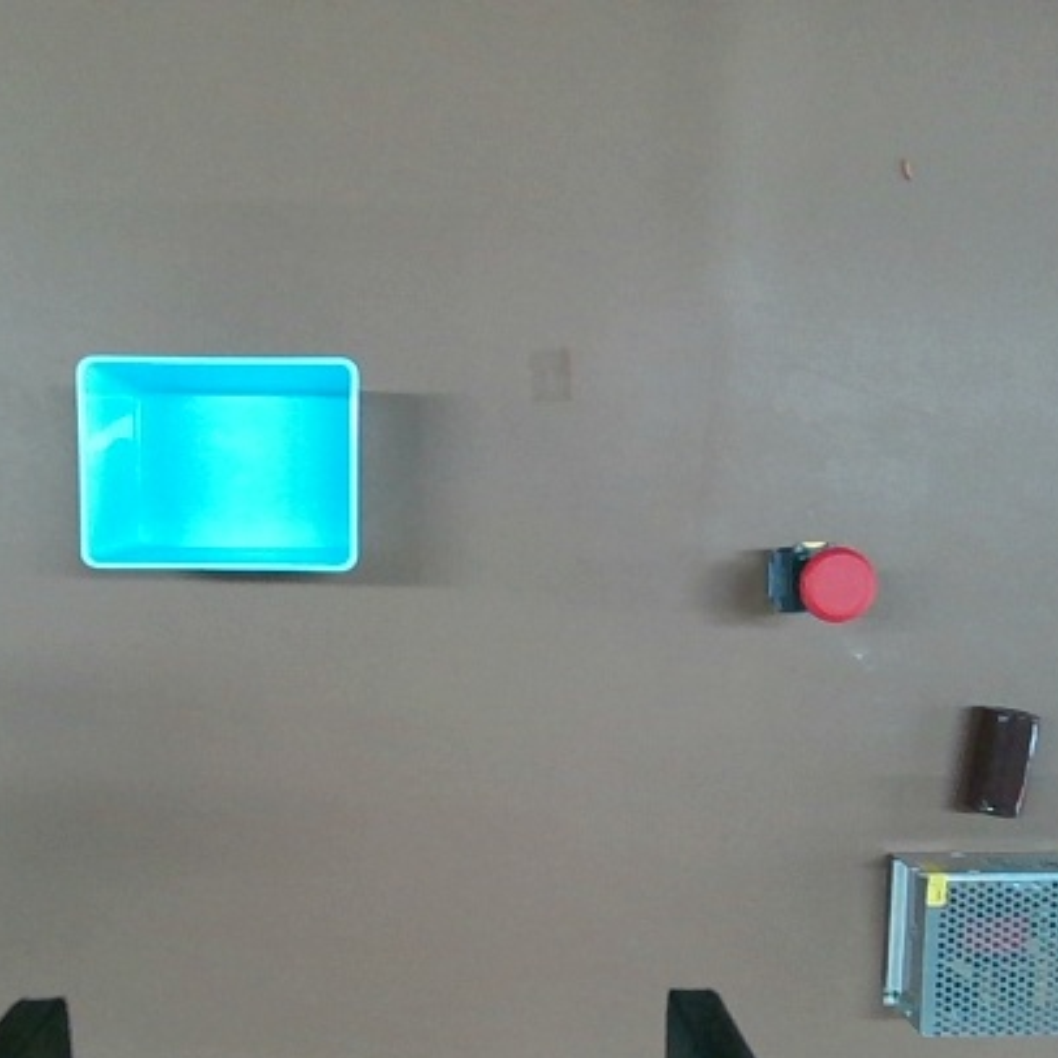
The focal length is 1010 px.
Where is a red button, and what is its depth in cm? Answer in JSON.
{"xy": [837, 579], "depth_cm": 51.3}
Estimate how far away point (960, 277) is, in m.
0.570
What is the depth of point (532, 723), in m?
0.602
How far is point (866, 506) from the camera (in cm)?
58.5
